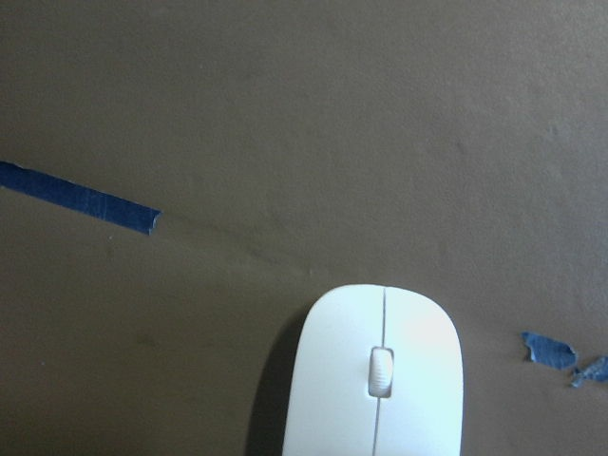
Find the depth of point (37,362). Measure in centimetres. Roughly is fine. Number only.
17

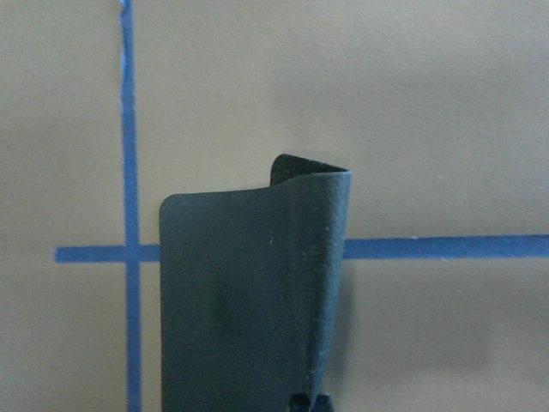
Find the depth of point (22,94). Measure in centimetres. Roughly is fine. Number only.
26

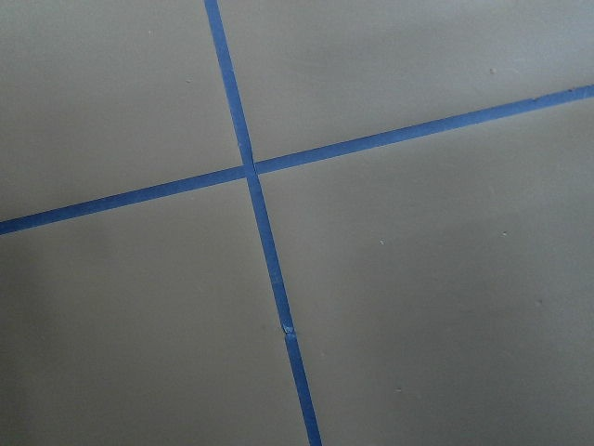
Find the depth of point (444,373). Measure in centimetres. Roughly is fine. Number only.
36

